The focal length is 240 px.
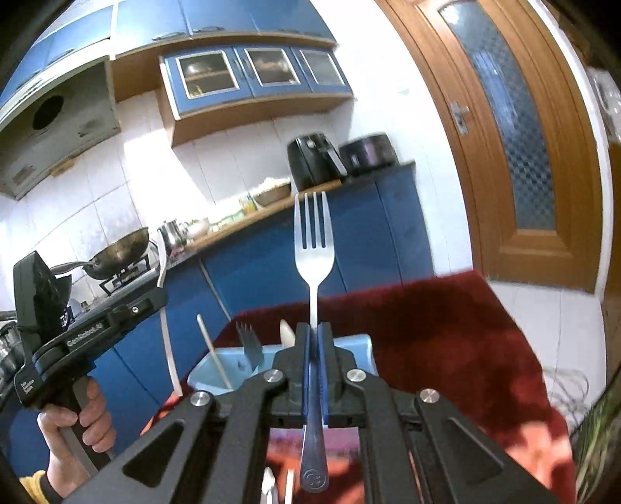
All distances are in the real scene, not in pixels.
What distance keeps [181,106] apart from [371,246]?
41.00 inches

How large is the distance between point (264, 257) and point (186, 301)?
0.287m

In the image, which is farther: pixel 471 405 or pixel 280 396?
pixel 471 405

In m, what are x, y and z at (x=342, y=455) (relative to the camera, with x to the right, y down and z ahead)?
(0.031, 0.183, 0.180)

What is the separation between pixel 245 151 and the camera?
117.2 centimetres

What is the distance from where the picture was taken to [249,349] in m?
0.230

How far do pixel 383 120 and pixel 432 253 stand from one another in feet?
2.971

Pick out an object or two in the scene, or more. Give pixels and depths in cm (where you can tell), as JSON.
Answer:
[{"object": "steel fork", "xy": [313, 248]}, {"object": "blue caddy", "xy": [221, 374], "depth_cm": 25.6}, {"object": "red-clothed tabletop", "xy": [446, 330], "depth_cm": 28.1}]

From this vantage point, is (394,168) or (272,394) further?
(394,168)

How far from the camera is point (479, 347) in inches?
8.73

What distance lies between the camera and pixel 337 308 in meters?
0.455

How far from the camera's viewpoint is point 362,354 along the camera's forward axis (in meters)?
0.189

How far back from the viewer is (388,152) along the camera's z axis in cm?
117.0

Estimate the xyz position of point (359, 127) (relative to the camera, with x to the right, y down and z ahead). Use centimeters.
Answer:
(31.6, -92.8, 134.2)

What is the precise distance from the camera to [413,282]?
0.429m

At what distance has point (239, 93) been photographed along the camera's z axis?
0.813 meters

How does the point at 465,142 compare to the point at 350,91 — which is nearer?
the point at 465,142

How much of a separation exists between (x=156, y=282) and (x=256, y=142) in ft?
3.296
